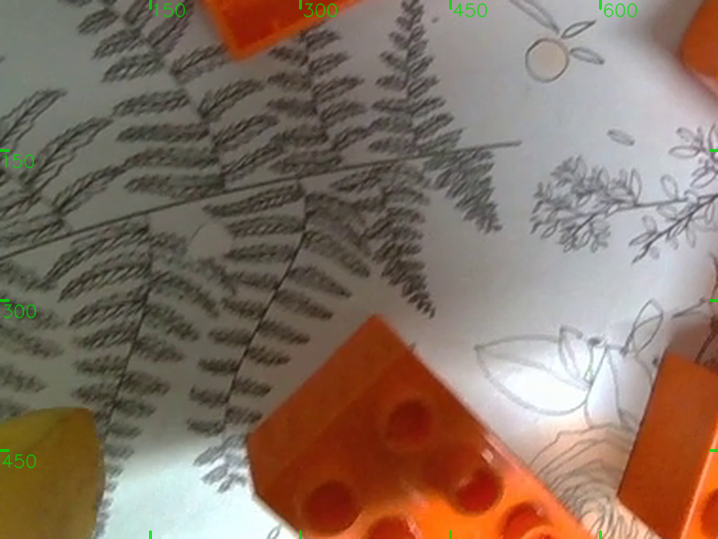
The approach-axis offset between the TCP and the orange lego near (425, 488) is 1.1 cm.
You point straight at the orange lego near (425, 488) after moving 0.1 cm to the right and 2.3 cm down.
